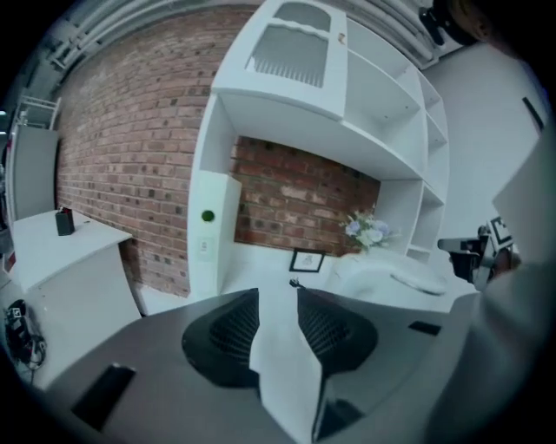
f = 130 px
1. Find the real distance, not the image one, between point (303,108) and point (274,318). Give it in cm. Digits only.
51.9
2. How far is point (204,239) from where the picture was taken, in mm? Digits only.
261
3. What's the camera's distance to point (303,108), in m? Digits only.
0.237
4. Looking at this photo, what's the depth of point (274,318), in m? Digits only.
0.303
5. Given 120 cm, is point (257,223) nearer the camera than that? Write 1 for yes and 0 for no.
1
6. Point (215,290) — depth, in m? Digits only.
0.300
